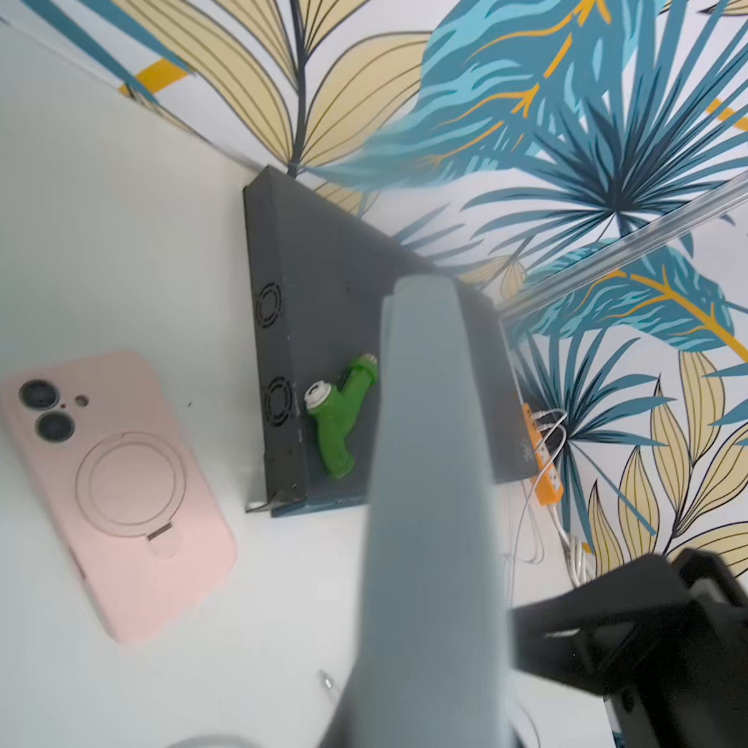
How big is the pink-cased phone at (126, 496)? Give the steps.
Real size: about 14.9 cm
Opposite edges: (63, 363), (182, 611)
Size in the image = sqrt((182 - 63)^2 + (611 - 363)^2) = 275 px
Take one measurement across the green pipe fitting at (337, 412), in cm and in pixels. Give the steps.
Real size: about 4.0 cm
Opposite edges: (306, 404), (356, 417)
Size in the image = sqrt((356 - 306)^2 + (417 - 404)^2) = 52 px
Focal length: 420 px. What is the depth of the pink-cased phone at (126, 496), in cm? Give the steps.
Distance = focal length * real size / size in the image = 420 * 14.9 / 275 = 22.8 cm
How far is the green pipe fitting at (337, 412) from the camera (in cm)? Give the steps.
Distance = focal length * real size / size in the image = 420 * 4.0 / 52 = 32.3 cm
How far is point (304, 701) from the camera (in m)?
0.287
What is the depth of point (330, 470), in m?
0.308
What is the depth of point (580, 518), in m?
0.758
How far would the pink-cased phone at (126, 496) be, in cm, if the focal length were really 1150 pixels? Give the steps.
Distance = focal length * real size / size in the image = 1150 * 14.9 / 275 = 62.3 cm
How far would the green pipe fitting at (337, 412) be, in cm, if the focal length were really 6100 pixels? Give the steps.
Distance = focal length * real size / size in the image = 6100 * 4.0 / 52 = 469.2 cm
